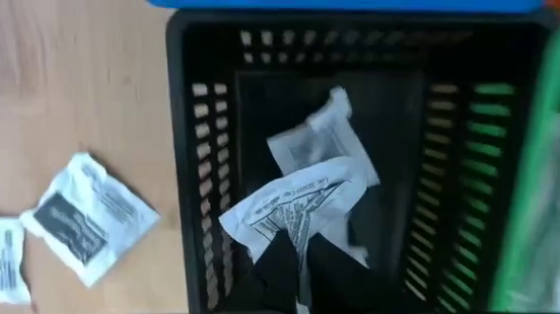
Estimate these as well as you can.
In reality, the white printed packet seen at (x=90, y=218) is 5 cm wide.
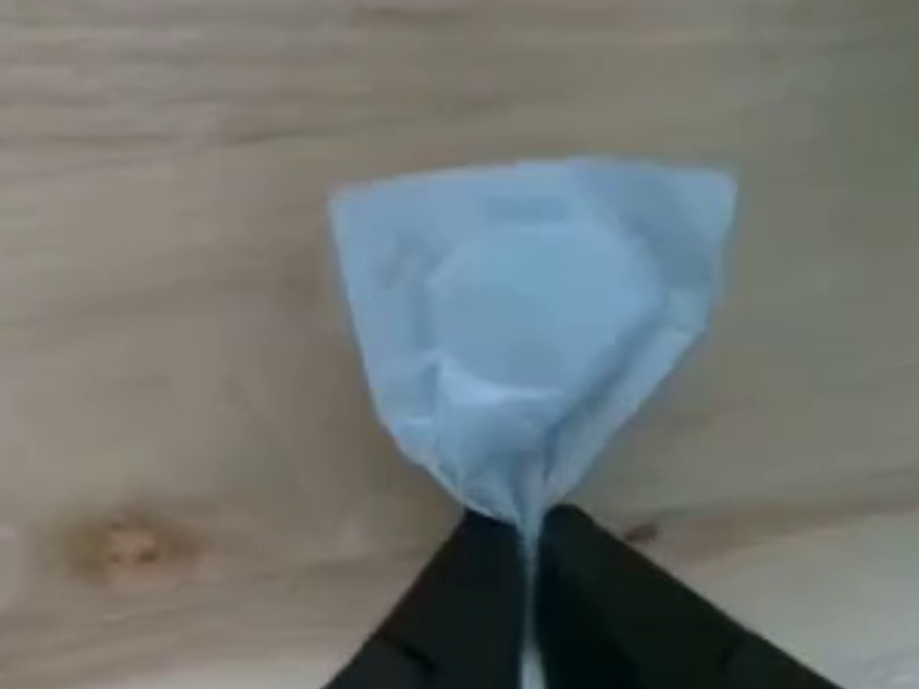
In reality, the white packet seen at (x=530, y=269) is 3 cm wide.
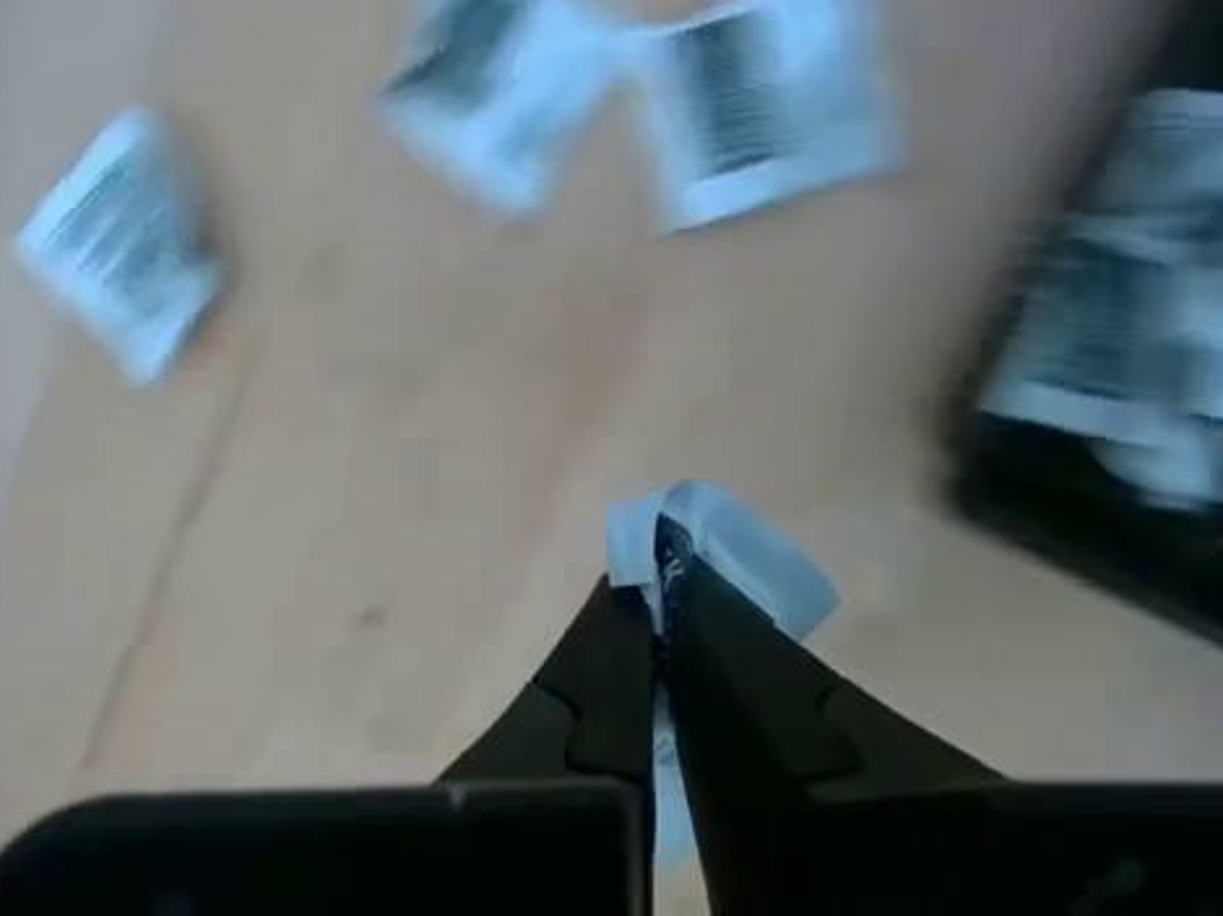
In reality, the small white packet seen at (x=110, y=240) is 5 cm wide.
